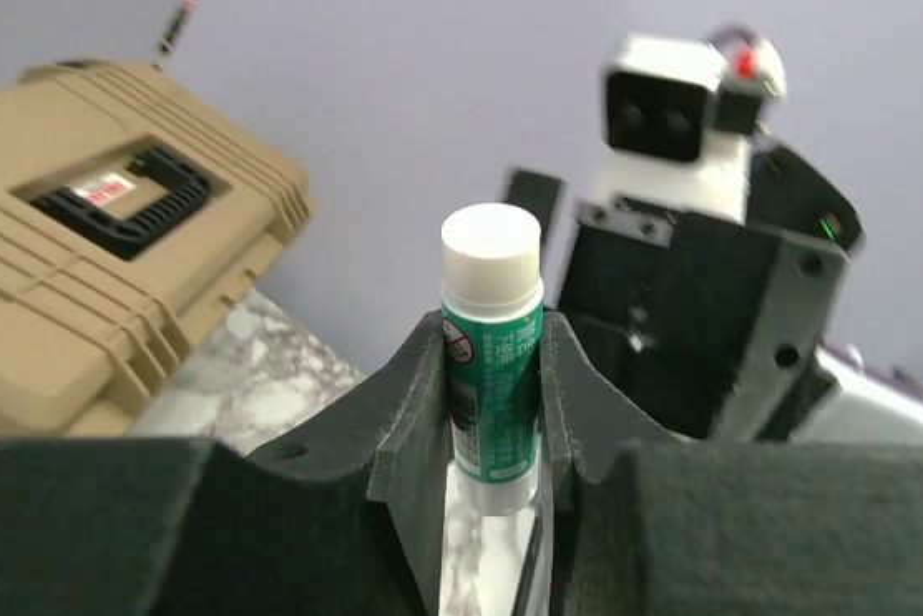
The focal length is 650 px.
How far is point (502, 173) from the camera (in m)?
0.783
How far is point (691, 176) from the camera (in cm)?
26.4
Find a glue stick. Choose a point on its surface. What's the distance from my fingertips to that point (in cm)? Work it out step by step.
Where the fingertips would meet: pixel (497, 328), depth ≈ 14.9 cm
Glue stick: pixel (493, 286), depth ≈ 11.6 cm
Forward = object depth − fingertip depth = 11.6 − 14.9 = -3.3 cm
Right of the fingertips ≈ 0.1 cm
Down from the fingertips ≈ -1.2 cm
Total distance = √(forward² + right² + down²) = √((-3.3)² + 0.1² + (-1.2)²) = 3.5 cm
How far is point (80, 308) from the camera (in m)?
0.355
